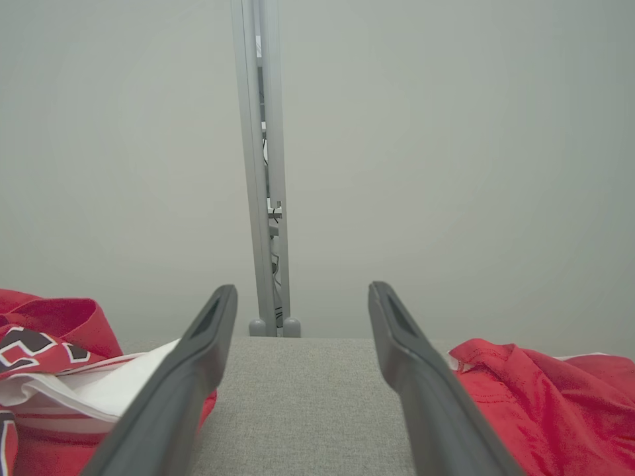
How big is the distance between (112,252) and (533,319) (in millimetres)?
897

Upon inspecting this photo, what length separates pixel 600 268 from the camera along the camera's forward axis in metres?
0.66

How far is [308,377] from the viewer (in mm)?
337

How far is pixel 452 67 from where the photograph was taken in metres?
0.56

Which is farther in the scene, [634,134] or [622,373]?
[634,134]

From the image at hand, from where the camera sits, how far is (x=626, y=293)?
2.204 feet

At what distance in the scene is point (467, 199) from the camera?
0.63 m

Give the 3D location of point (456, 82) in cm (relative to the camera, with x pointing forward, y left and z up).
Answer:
(56.8, -23.7, 26.6)

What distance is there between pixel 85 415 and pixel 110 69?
600 mm

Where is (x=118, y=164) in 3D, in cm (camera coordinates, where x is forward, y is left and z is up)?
(61.9, 39.2, 14.4)

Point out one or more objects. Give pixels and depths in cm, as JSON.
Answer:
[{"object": "grey post", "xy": [259, 198], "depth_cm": 64.0}, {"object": "red garment", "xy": [556, 396], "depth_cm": 25.1}]

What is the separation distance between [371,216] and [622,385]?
44.2 centimetres

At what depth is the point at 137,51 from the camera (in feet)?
1.82

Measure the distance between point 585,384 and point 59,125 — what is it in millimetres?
849

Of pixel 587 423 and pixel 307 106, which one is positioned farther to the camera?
pixel 307 106

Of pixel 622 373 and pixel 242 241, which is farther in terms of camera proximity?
pixel 242 241

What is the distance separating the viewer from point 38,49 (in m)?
0.55

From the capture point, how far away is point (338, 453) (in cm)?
24.9
